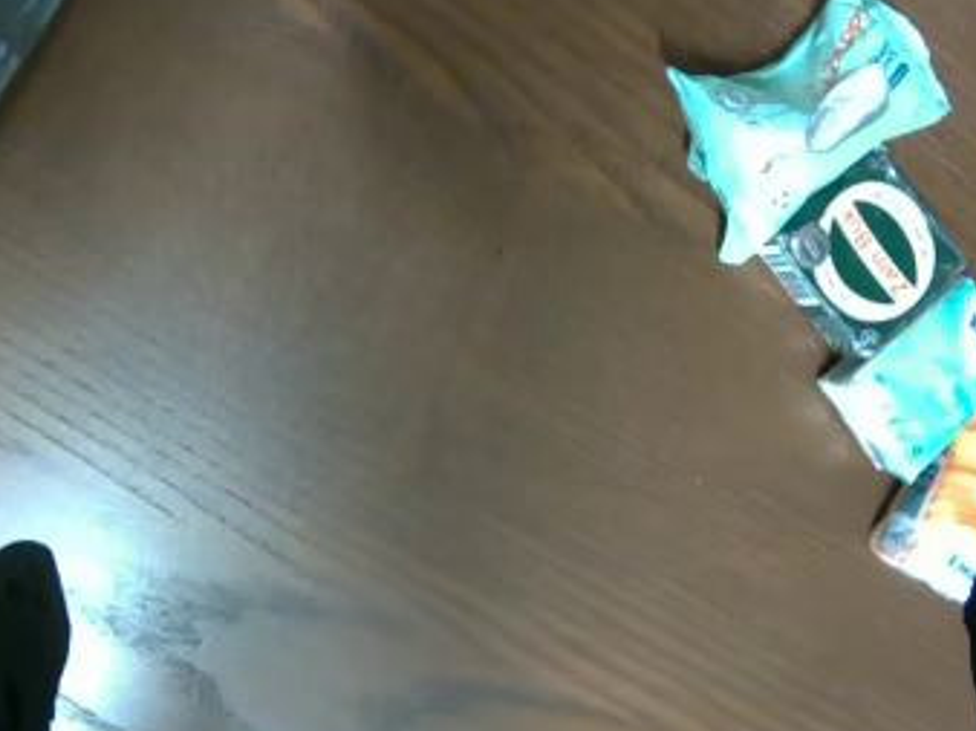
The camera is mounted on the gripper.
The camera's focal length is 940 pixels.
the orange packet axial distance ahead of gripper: 23cm
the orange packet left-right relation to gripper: right
